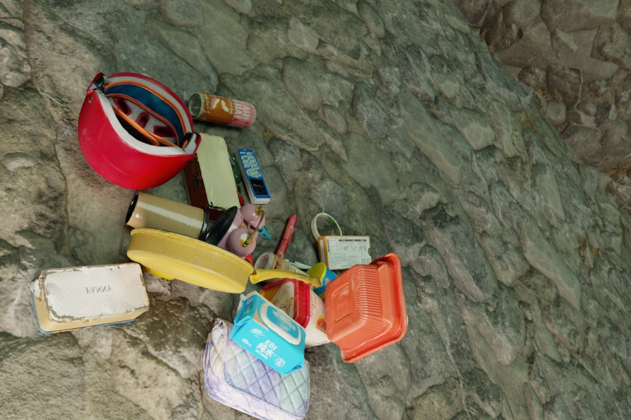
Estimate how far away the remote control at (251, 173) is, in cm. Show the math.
Opposite edges: (243, 148), (262, 204)
Physical size across the line of sight ~ 12.5 cm
Size in pixels = sqrt((262 - 243)**2 + (204 - 148)**2) = 59 px
Focal length ~ 590 px
Depth = focal length * physical size / size in pixels = 590 * 12.5 / 59 = 125.0 cm
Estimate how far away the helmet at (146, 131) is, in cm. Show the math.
Opposite edges: (78, 137), (200, 137)
Physical size across the line of sight ~ 21.3 cm
Size in pixels = 200 - 78 = 122 px
Depth = focal length * physical size / size in pixels = 590 * 21.3 / 122 = 103.0 cm
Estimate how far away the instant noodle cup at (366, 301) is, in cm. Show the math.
Opposite edges: (359, 264), (359, 360)
Physical size across the line of sight ~ 17.3 cm
Size in pixels = 360 - 264 = 96 px
Depth = focal length * physical size / size in pixels = 590 * 17.3 / 96 = 106.3 cm
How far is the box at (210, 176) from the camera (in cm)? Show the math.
Opposite edges: (199, 133), (222, 211)
Physical size across the line of sight ~ 15.8 cm
Size in pixels = sqrt((222 - 199)**2 + (211 - 133)**2) = 81 px
Depth = focal length * physical size / size in pixels = 590 * 15.8 / 81 = 115.1 cm
